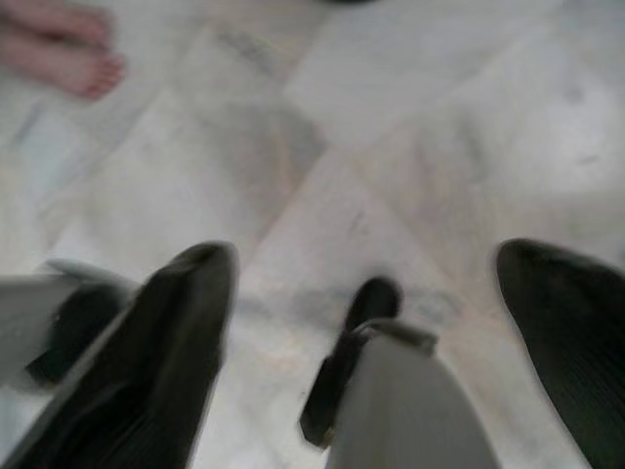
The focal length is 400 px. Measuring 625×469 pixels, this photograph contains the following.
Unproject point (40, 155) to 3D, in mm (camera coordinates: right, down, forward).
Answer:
(-546, -144, 804)

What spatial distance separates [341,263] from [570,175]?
36.6cm

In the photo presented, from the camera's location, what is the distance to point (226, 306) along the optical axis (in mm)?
96

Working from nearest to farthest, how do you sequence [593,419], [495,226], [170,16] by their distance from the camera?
[593,419], [495,226], [170,16]

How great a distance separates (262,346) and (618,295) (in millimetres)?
628

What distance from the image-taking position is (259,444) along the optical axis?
2.141ft

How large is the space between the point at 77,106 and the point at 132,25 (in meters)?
0.19

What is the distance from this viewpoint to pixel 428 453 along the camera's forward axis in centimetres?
8.5

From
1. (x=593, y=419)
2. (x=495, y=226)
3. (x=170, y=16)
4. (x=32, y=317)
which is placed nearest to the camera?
(x=593, y=419)

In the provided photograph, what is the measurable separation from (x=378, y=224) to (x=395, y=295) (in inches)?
4.43

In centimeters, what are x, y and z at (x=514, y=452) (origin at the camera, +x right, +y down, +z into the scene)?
(30.3, 33.6, 58.3)

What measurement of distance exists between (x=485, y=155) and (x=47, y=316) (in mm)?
578

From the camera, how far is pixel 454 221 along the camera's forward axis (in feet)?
1.98

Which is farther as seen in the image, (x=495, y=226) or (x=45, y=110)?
(x=45, y=110)

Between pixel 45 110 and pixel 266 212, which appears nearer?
pixel 266 212

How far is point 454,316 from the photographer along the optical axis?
60.2cm

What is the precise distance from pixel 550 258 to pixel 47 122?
95.8 centimetres

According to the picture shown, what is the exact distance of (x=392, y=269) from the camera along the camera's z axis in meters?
0.62

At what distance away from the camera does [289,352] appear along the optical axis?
0.65m

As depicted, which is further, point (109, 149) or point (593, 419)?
point (109, 149)

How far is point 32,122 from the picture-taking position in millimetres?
813

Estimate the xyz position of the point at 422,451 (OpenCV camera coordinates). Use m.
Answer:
(0.025, 0.049, 0.086)

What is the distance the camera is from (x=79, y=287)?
0.29 meters
